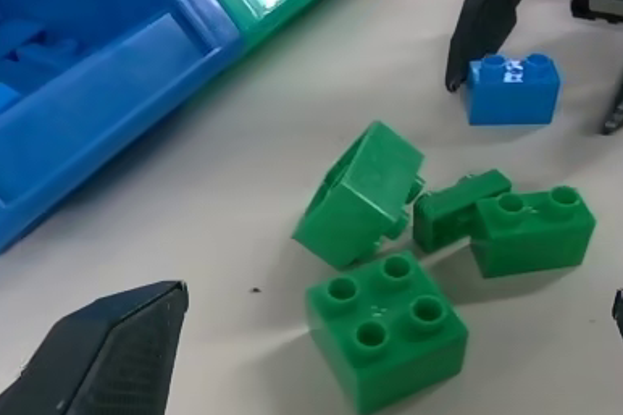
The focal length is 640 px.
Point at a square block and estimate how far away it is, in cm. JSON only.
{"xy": [538, 231], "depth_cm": 18.1}
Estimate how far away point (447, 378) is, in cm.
16.6
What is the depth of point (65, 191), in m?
0.191
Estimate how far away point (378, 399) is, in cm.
15.6
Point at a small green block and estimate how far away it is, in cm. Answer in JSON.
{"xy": [386, 330], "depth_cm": 15.3}
